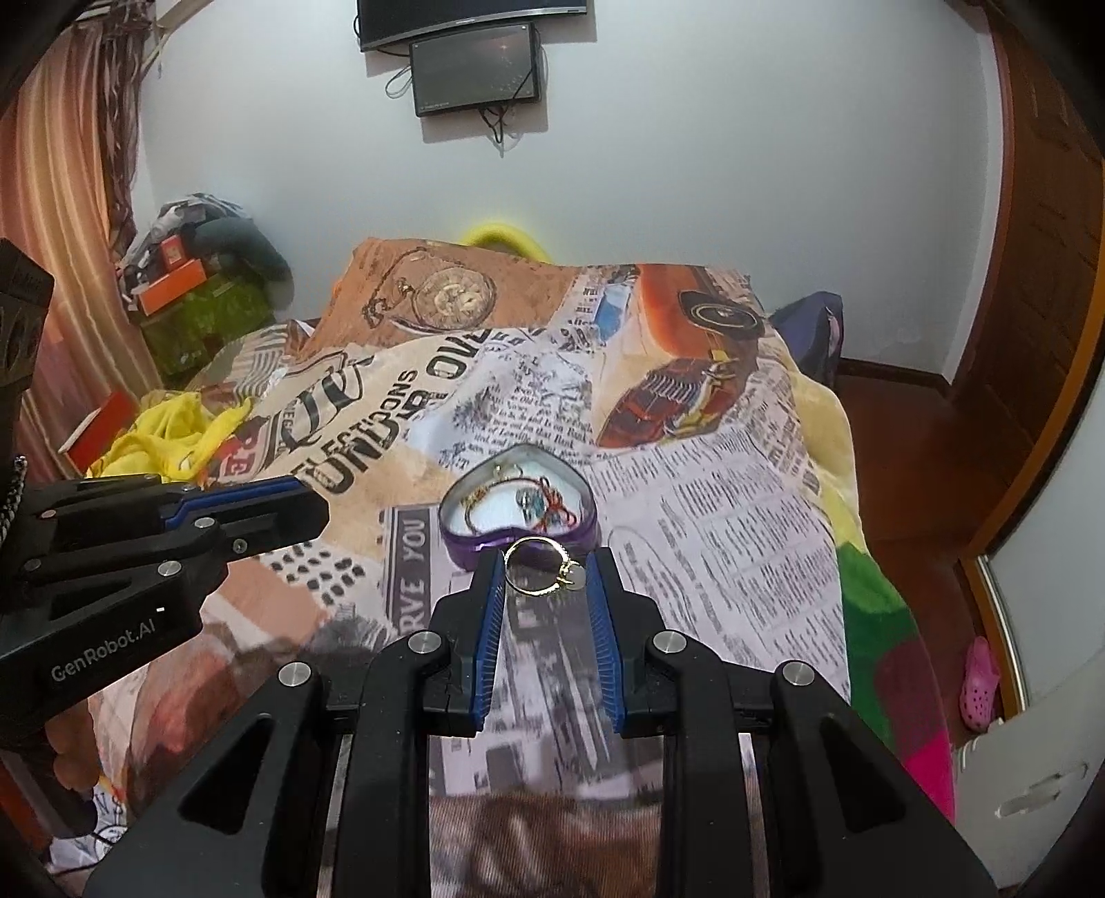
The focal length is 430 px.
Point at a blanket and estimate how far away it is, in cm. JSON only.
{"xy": [725, 526], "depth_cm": 26.8}
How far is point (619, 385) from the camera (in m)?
0.394
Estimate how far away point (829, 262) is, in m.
1.154
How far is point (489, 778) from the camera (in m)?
0.151
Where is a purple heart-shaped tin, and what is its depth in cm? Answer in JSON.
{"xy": [469, 541], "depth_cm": 25.0}
